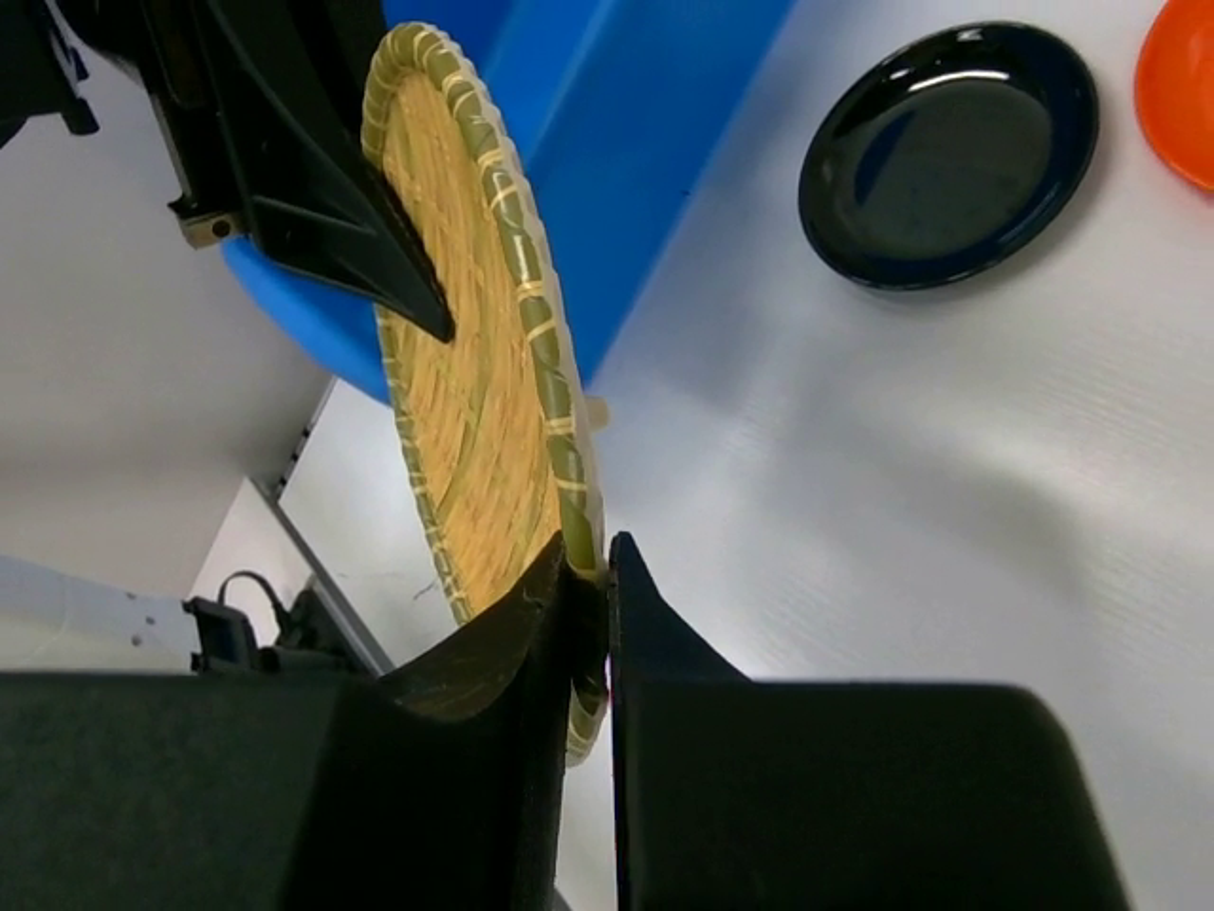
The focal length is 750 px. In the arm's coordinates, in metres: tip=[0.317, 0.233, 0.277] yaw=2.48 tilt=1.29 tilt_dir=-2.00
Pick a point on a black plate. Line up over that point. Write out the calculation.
Black plate: at (955, 150)
Going straight down, the gripper lands at: (957, 642)
Offset right in the picture ≈ 0.038 m
Offset up in the picture ≈ 0.248 m
Picture right, in the arm's axes = (cos(yaw), sin(yaw)) = (cos(2.48), sin(2.48)) = (-0.789, 0.614)
Picture up, in the arm's axes = (-sin(yaw), cos(yaw)) = (-0.614, -0.789)
Move = offset right * picture right + offset up * picture up = 0.038 * (-0.789, 0.614) + 0.248 * (-0.614, -0.789) = (-0.182, -0.172) m
New position = tip + move = (0.317, 0.233) + (-0.182, -0.172) = (0.135, 0.061) m
Length of the move = sqrt((-0.182)^2 + (-0.172)^2) = 0.250 m
Lined up to begin with (within 0.02 m)? 0.250 >= 0.02, so no
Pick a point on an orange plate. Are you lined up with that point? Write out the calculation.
Orange plate: at (1173, 80)
Going straight down, the gripper lands at: (957, 642)
Offset right in the picture ≈ 0.130 m
Offset up in the picture ≈ 0.235 m
Picture right, in the arm's axes = (cos(yaw), sin(yaw)) = (cos(2.48), sin(2.48)) = (-0.789, 0.614)
Picture up, in the arm's axes = (-sin(yaw), cos(yaw)) = (-0.614, -0.789)
Move = offset right * picture right + offset up * picture up = 0.130 * (-0.789, 0.614) + 0.235 * (-0.614, -0.789) = (-0.247, -0.106) m
New position = tip + move = (0.317, 0.233) + (-0.247, -0.106) = (0.070, 0.127) m
Length of the move = sqrt((-0.247)^2 + (-0.106)^2) = 0.269 m
Lined up (within 0.02 m)? 0.269 >= 0.02, so no
